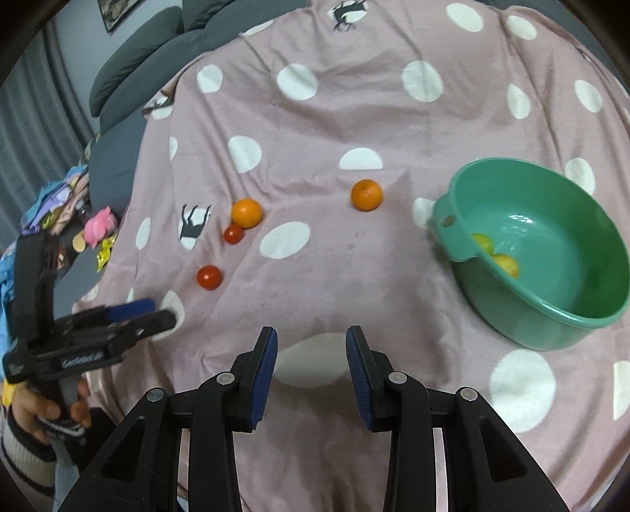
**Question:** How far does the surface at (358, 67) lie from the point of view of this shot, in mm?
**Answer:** around 266 mm

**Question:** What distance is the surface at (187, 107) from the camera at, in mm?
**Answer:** around 353 mm

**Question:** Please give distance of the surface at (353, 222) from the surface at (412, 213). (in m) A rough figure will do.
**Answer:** around 0.08 m

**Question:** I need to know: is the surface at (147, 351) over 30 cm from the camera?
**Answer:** no

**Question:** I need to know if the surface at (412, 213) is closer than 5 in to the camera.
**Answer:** no

